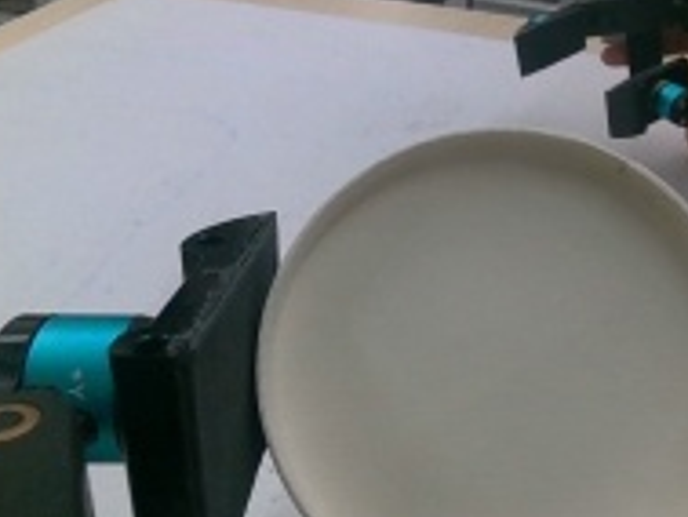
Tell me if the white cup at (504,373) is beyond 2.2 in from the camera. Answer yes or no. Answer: Yes.
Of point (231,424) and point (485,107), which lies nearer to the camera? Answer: Point (231,424).
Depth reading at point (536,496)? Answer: Approximately 3.4 in.
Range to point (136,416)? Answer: Approximately 3.1 in.
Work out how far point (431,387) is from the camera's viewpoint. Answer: Approximately 3.6 in.
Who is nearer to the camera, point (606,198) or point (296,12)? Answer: Point (606,198).
